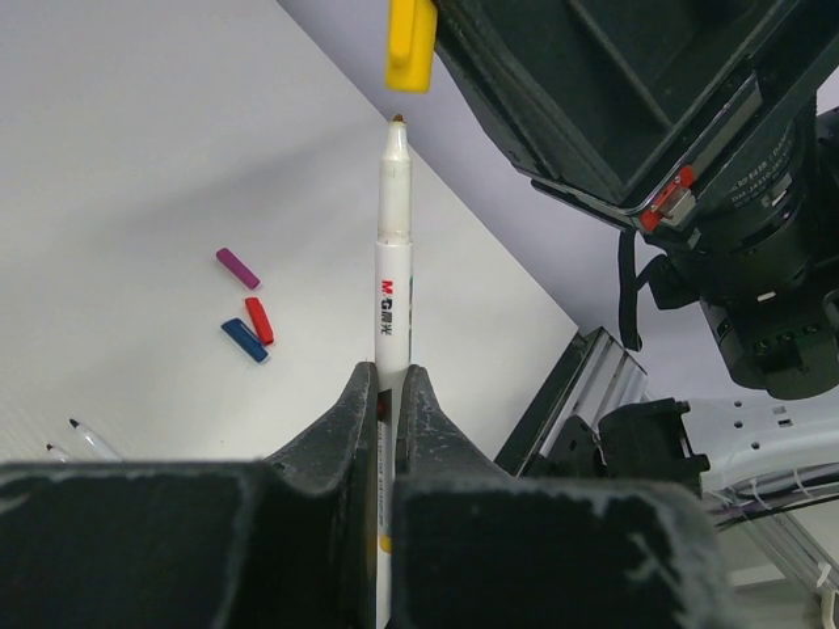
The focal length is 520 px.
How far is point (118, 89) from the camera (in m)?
0.473
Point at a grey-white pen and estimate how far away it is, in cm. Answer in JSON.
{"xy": [88, 435], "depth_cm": 31.2}
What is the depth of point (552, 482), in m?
0.033
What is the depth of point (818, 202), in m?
0.206
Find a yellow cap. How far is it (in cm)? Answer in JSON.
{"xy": [412, 19], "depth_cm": 11.1}
